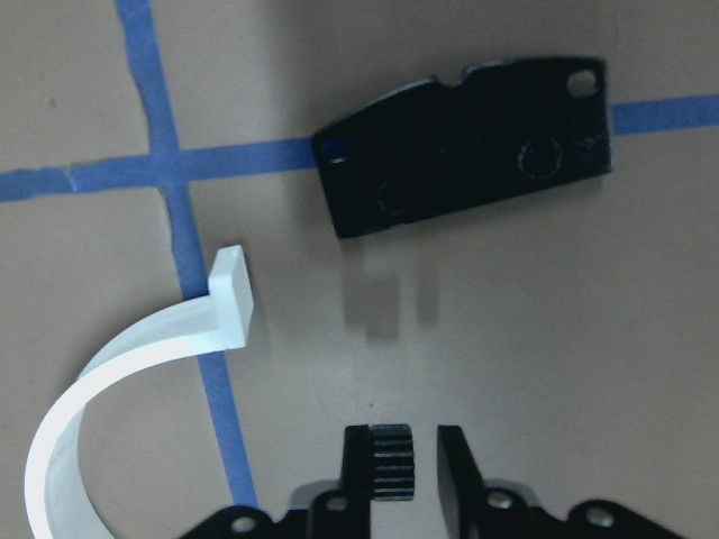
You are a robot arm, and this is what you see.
1. Along the viewing direction, how far away is the spot at pixel (506,224) (cm)?
18 centimetres.
2. The spot at pixel (246,117) is less than 8 centimetres from camera, true?
No.
3. Seen from the camera, which is farther off, the spot at pixel (126,153) or the spot at pixel (656,518)?
The spot at pixel (656,518).
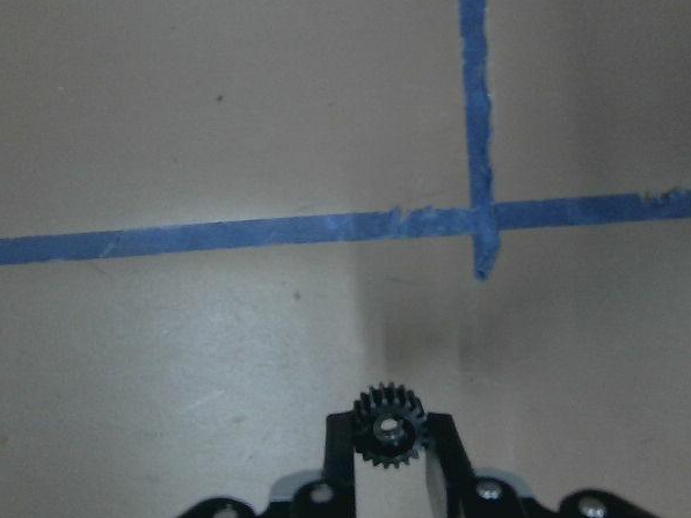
4. Along the viewing direction, how far away is the spot at pixel (496,64) (cm)?
19 centimetres.
5. The spot at pixel (602,478) is less than 50 centimetres from camera, true?
Yes.
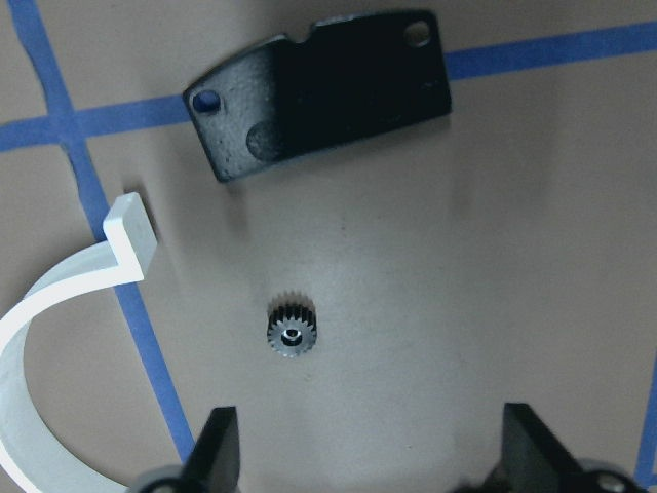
6. Along the viewing direction, how far away is the spot at pixel (60,63) (cm)?
16 centimetres.
7. The spot at pixel (217,303) is less than 9 centimetres from camera, true?
No.
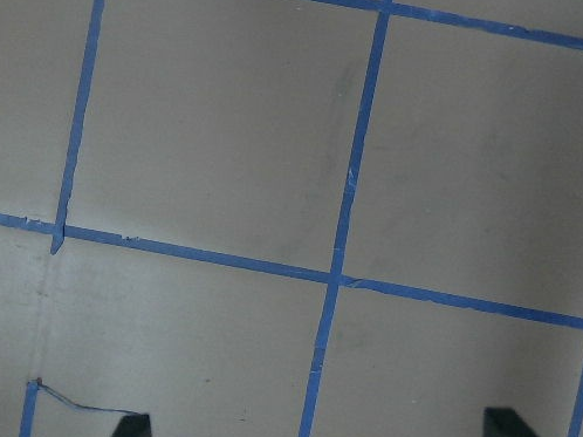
8. Along the viewing direction, how far away is the spot at pixel (581,83) (cm)?
48 centimetres.
9. The spot at pixel (107,272) is less than 24 centimetres from camera, true?
No.
